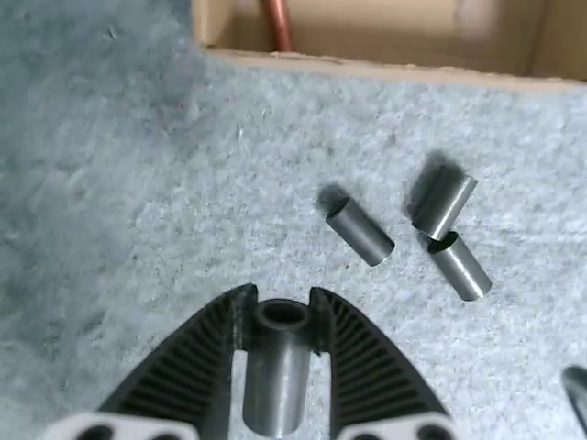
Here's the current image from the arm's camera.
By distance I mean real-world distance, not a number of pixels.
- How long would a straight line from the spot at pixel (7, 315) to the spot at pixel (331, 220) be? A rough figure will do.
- approximately 0.19 m
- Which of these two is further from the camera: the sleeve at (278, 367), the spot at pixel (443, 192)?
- the spot at pixel (443, 192)
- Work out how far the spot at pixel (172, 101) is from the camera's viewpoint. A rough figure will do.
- approximately 0.20 m
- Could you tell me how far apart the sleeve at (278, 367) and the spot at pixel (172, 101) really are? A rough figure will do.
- approximately 0.14 m
